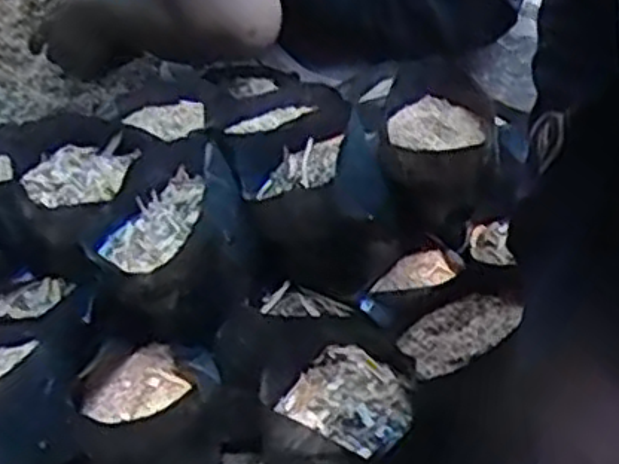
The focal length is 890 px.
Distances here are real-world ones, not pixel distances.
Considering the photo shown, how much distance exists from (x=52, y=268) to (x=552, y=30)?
39.0cm

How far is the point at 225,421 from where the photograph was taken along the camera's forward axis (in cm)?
56.7

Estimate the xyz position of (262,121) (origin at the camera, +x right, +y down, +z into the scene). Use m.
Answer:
(-0.034, -0.081, 0.660)

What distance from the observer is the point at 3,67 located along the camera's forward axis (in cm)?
109.1

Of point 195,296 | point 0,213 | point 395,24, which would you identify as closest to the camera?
point 195,296

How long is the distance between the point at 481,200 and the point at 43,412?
0.31m

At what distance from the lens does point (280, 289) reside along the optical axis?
58.6 cm

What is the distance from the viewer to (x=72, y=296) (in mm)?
616

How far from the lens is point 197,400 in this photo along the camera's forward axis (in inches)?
21.09

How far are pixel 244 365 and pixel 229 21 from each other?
0.35 meters

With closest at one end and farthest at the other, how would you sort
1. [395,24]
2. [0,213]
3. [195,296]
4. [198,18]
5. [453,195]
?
[195,296] < [453,195] < [0,213] < [198,18] < [395,24]

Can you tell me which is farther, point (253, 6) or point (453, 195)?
point (253, 6)

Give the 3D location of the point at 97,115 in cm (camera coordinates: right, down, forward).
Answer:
(-23.2, -13.0, 102.1)

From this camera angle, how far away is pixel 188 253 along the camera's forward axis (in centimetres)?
52.7

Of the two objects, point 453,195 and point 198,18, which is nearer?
point 453,195

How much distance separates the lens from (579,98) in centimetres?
39.5

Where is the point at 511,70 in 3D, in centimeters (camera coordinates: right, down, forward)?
(22.6, -18.1, 97.9)

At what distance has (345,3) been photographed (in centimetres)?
81.7

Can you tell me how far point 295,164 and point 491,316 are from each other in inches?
6.46

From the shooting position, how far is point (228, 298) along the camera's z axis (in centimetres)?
56.4

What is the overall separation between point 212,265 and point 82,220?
9.0 cm

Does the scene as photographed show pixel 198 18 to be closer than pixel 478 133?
No

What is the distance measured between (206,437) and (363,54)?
42.4 centimetres
